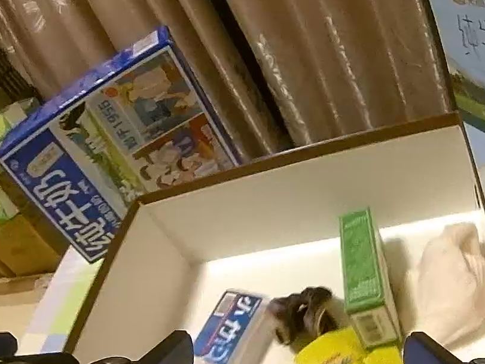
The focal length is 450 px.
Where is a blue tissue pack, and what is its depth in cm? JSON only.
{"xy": [231, 336], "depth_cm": 39.4}
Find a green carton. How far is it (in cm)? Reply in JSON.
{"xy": [366, 273], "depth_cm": 34.1}
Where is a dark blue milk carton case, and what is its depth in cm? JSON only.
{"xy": [115, 142], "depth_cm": 53.4}
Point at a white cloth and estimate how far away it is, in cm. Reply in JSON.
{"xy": [453, 291], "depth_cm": 32.0}
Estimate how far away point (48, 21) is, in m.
1.433
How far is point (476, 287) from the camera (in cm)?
31.6
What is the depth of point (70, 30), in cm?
144.5
